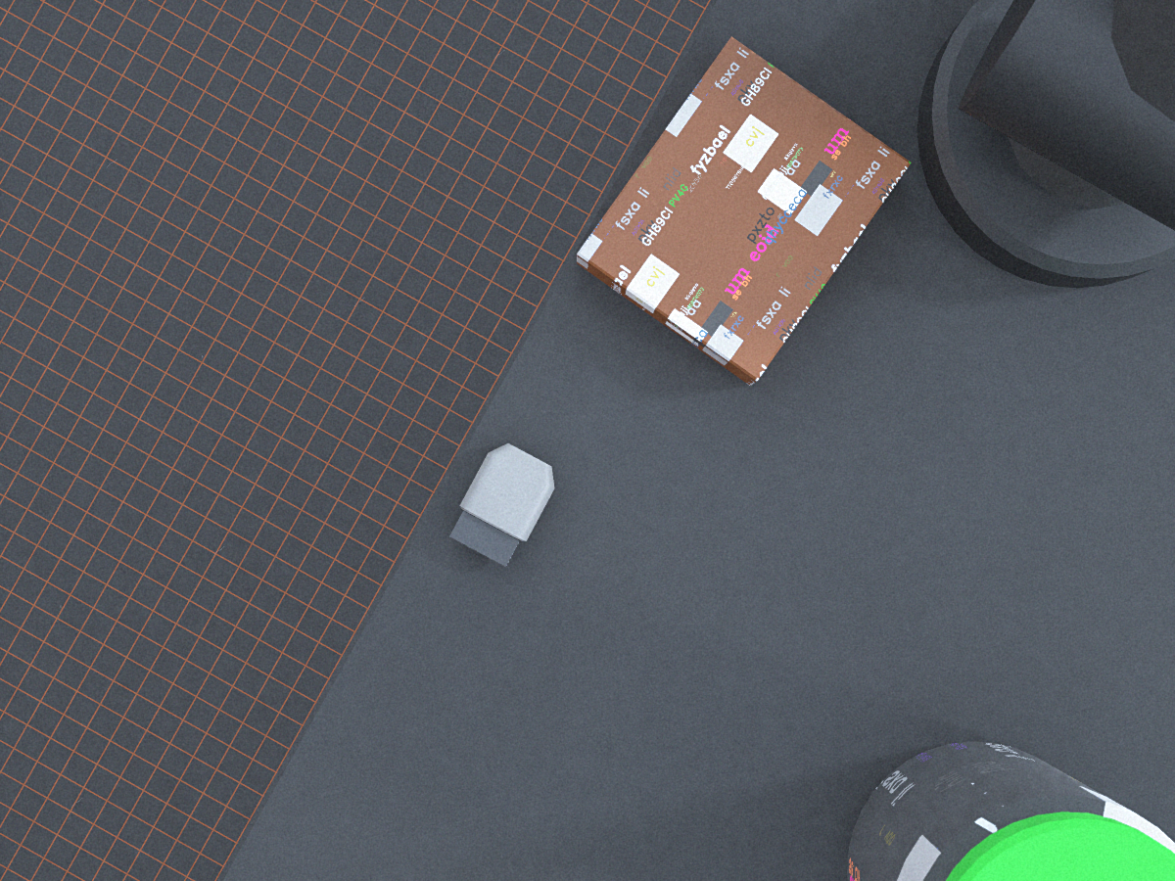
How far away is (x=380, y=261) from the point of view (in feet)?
4.624

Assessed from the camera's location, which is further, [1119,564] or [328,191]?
[328,191]

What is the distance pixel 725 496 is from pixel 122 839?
0.900m

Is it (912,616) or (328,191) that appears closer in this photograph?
(912,616)

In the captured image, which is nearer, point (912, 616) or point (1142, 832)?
point (1142, 832)

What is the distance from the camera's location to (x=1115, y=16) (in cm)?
49.2

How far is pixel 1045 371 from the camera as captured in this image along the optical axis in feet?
2.086

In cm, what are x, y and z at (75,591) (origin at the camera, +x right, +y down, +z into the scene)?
(-38.2, 11.3, 140.1)

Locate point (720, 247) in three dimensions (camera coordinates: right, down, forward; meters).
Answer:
(0.043, -0.063, 0.611)

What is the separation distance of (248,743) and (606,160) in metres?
0.513

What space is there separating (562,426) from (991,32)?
190 mm

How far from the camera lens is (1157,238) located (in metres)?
0.602

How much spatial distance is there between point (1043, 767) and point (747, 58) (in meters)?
0.245

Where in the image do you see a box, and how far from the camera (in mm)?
[741, 211], 611 mm

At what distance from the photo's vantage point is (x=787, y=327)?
61.0cm

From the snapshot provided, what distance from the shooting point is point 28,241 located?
4.624ft

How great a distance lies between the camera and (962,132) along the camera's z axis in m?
0.603

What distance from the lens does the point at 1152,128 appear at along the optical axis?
50.4 centimetres
